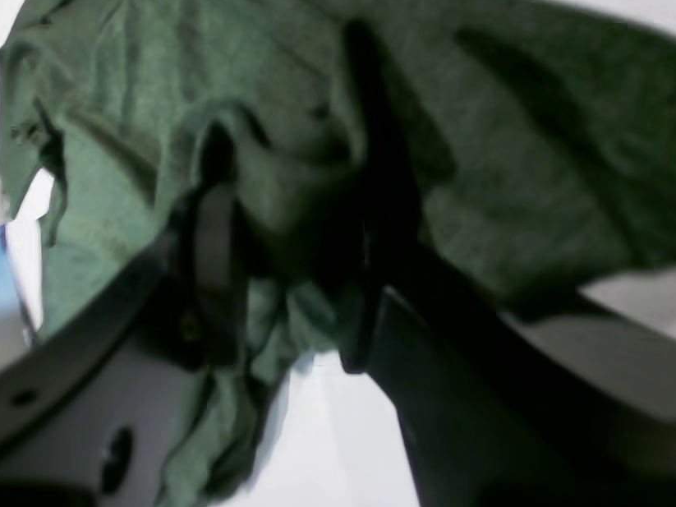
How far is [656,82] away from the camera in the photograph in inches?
2.69

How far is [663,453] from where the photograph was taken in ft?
0.166

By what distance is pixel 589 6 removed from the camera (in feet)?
0.241

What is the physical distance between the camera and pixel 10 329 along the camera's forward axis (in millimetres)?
779

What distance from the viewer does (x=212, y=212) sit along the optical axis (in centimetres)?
9.2
